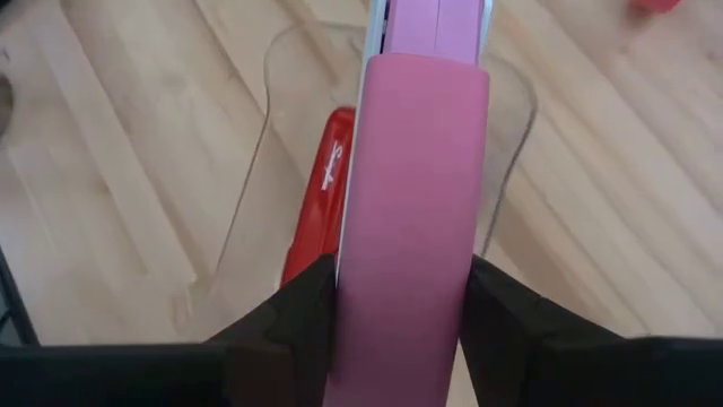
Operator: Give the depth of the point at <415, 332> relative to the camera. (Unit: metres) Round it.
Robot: 0.09 m.
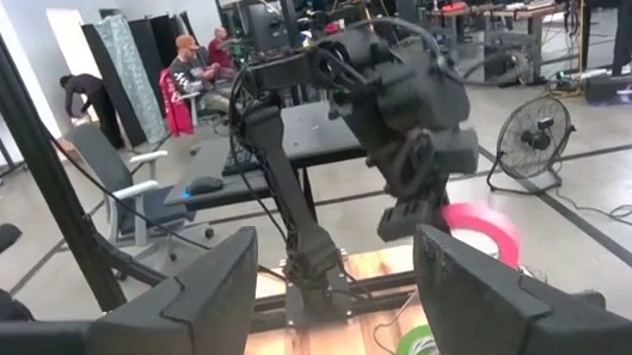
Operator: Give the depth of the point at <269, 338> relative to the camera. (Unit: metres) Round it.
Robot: 0.71 m.
